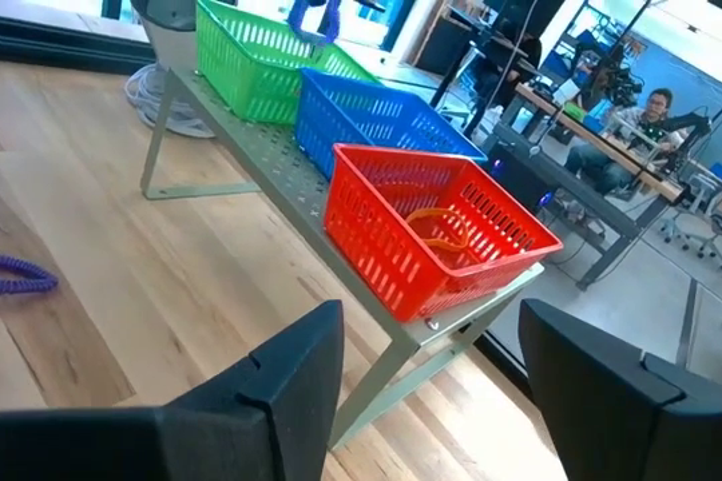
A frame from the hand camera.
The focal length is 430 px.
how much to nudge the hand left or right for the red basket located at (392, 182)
Left 1.7cm.
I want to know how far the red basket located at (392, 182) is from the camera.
31.1cm.
